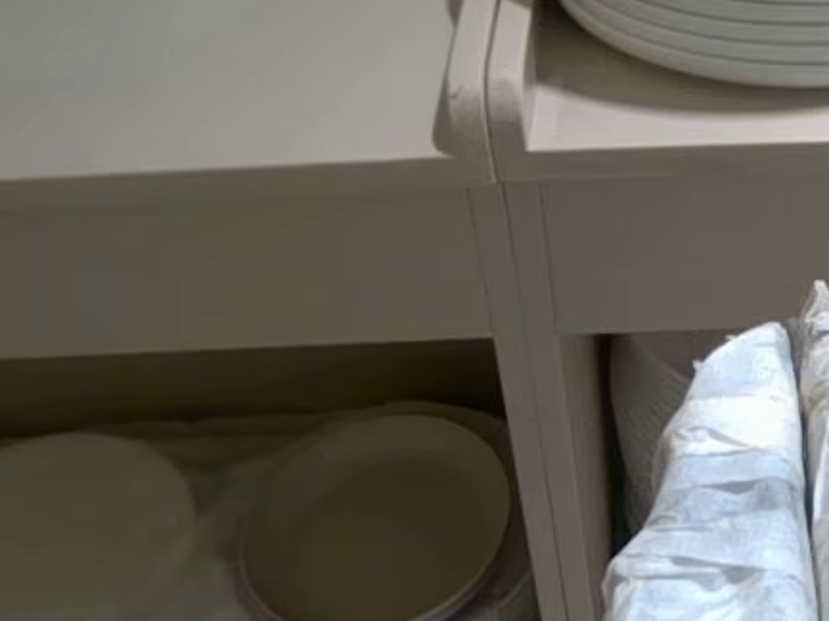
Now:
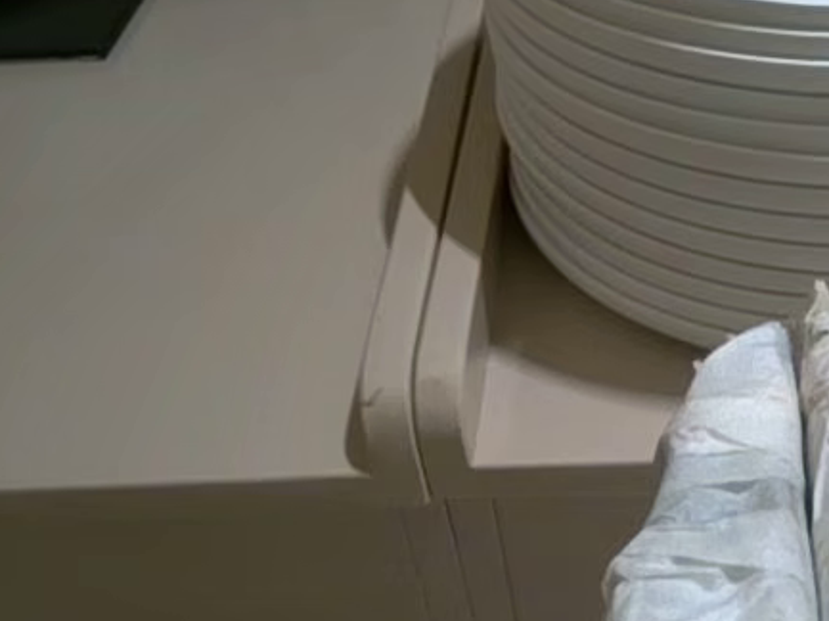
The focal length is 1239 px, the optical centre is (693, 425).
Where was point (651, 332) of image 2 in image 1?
[657, 66]
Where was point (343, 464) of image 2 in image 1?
[430, 147]
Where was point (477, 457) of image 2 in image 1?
[532, 144]
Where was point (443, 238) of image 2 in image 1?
out of view
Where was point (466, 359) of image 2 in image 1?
[522, 76]
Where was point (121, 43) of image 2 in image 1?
out of view
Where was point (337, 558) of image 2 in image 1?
[423, 239]
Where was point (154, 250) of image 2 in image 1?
[269, 31]
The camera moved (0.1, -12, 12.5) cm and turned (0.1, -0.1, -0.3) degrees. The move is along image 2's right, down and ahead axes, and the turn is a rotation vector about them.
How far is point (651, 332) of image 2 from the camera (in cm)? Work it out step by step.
In image 1: (657, 66)
Lens distortion: small
Without the rotation = (657, 66) rotated by (-0.1, 0.1, 0.3) degrees = (661, 68)
Disparity in y = 68 − 332 = -264 px
Pixels from centre = 68 − 425 = -357 px
Depth = (focal length × move down − pixels from centre × move ahead) / disparity = (1239 × (-12) − (-357) × 12.5) / (-264) = (-14868 − (-4462.5)) / (-264) = -10405.5 / (-264) = 39.4 cm
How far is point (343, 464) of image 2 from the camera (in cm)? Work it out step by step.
In image 1: (430, 147)
Lens distortion: small
Without the rotation = (430, 147) rotated by (-0.1, 0.1, 0.3) degrees = (434, 148)
Disparity in y = 148 − 464 = -316 px
Pixels from centre = 148 − 425 = -277 px
Depth = (focal length × move down − pixels from centre × move ahead) / disparity = (1239 × (-12) − (-277) × 12.5) / (-316) = (-14868 − (-3462.5)) / (-316) = -11405.5 / (-316) = 36.1 cm
